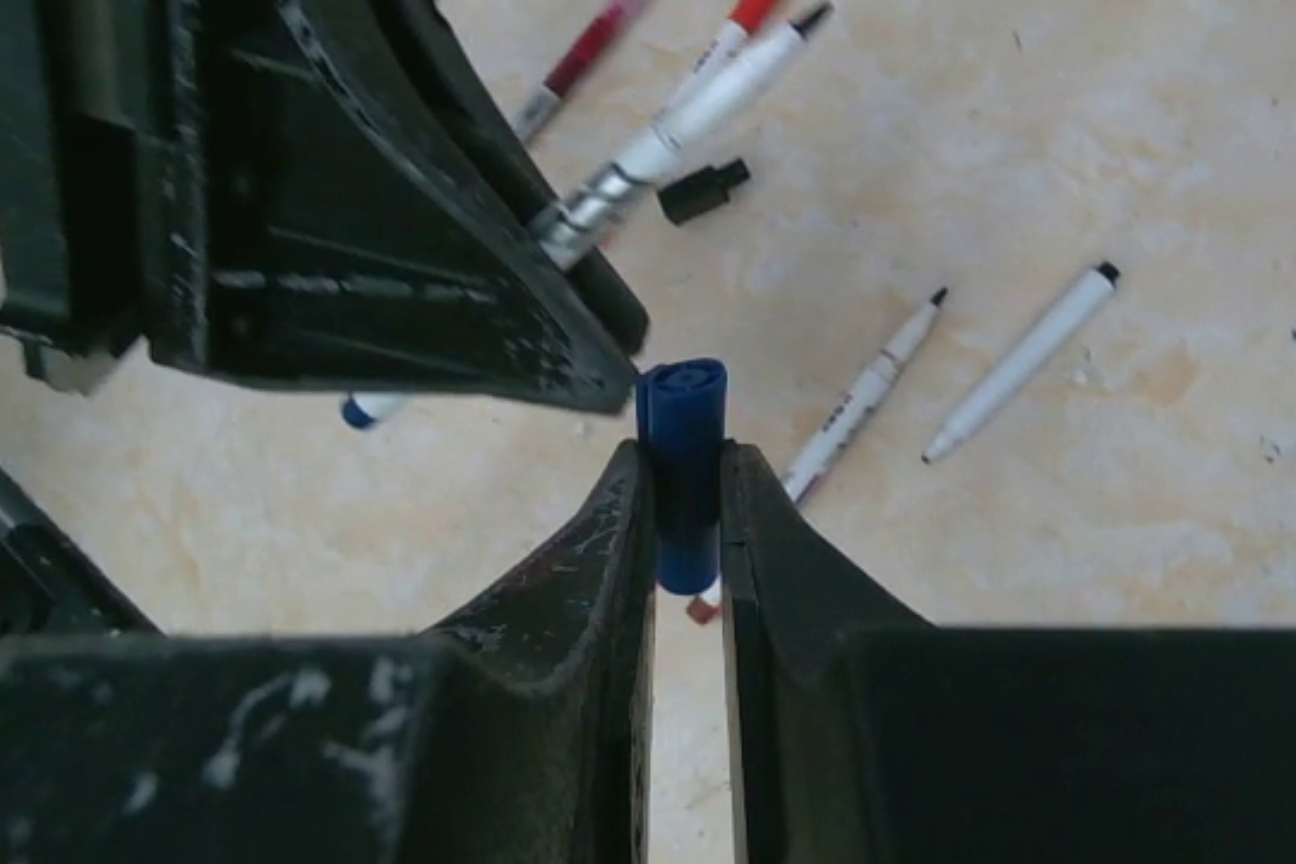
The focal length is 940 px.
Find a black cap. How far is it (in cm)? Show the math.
Position in the image: (699, 193)
Edge pixels: (665, 210), (747, 170)
Size in the image = √((747 - 665)² + (210 - 170)²) = 91 px
Physical size ≈ 3.3 cm
Distance from the camera = focal length · physical size / size in the image = 940 · 3.3 / 91 = 34.1 cm
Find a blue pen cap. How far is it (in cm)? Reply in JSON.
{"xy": [682, 399], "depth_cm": 13.2}
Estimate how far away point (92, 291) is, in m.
0.149
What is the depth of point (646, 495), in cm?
12.4
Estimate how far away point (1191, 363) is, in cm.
28.5
